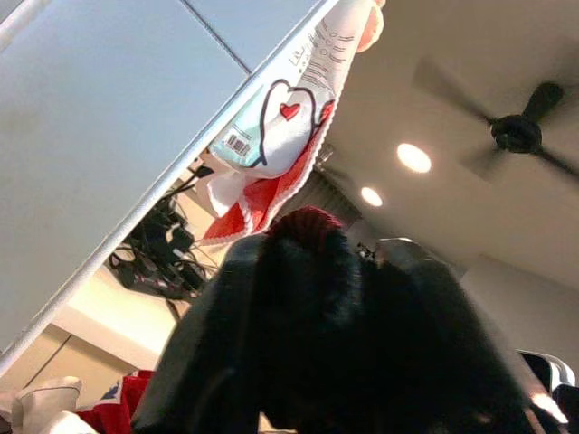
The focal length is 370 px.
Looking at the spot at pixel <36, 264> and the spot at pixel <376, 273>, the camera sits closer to the spot at pixel <376, 273>.
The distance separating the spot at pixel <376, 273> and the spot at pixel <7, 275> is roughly 290 millimetres.
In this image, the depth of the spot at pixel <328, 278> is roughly 71 millimetres.
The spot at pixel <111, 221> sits 270 millimetres from the camera.
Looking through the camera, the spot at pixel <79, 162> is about 258 millimetres away.
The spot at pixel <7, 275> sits 261 millimetres from the camera.
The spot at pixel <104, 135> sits 260 millimetres from the camera.
